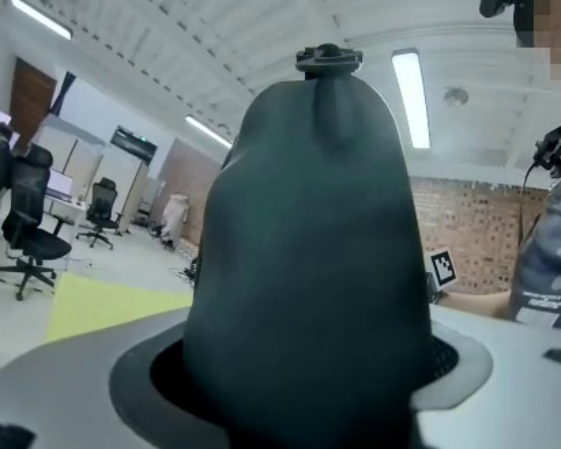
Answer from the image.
The scene depth at the spot at (440, 109) is 1.58 metres.
The camera sees the spot at (125, 225) at a depth of 4.54 metres.
In camera coordinates, the spot at (168, 283) has a depth of 3.00 metres.
The spot at (226, 33) sits 1.59 metres from the camera.
In camera coordinates, the spot at (187, 222) has a depth of 5.45 metres.
